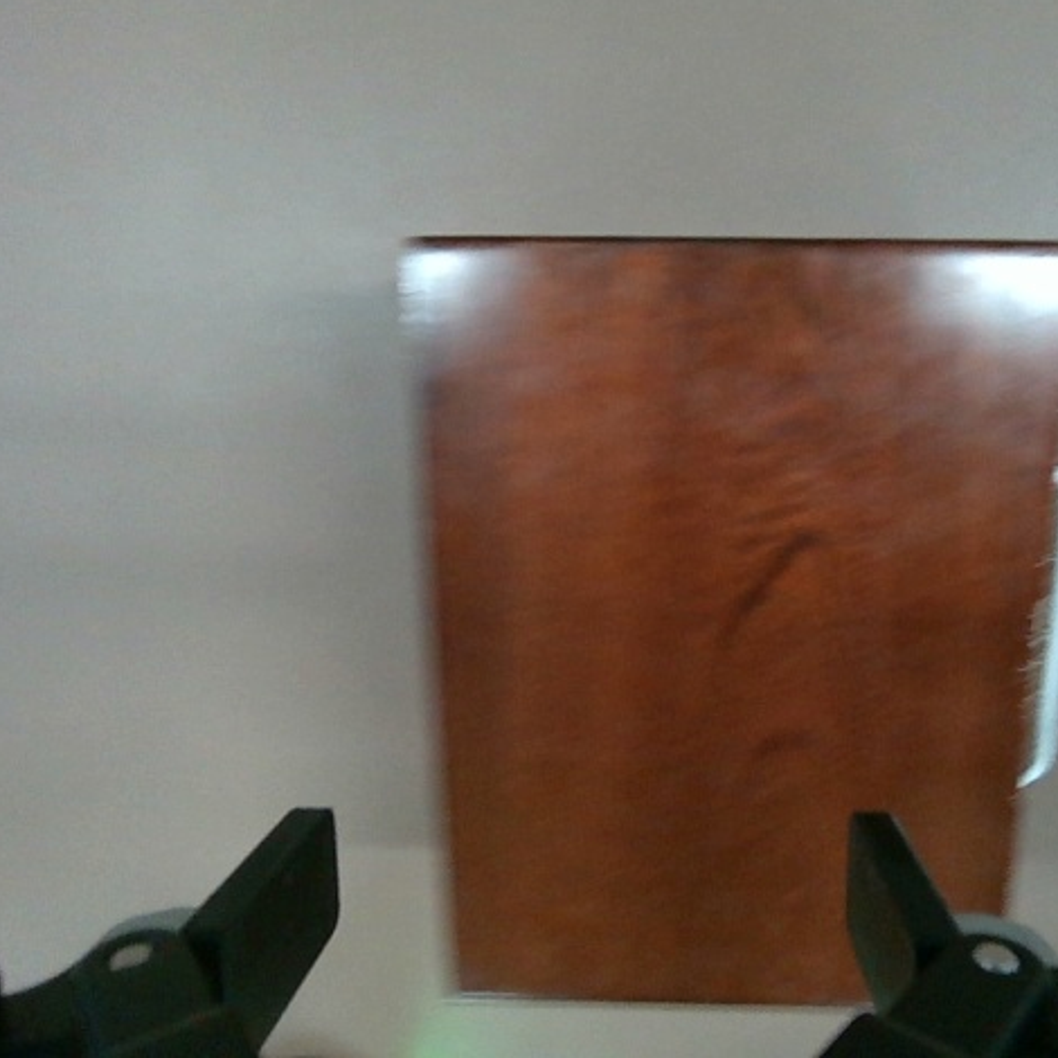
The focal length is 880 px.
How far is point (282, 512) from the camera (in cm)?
57.6
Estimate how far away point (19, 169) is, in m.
0.531
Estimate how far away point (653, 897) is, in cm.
39.3
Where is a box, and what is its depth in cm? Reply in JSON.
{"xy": [741, 611], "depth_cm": 36.1}
